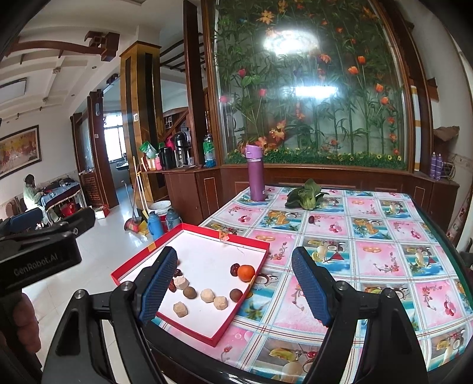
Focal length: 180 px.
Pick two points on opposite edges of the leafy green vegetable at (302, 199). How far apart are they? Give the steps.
True size ≈ 11.7 cm
Edges: (294, 208), (317, 184)
Size in the image = sqrt((317 - 294)^2 + (208 - 184)^2) = 33 px
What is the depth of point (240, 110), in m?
1.511
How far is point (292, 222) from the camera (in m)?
0.535
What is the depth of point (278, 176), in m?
1.485
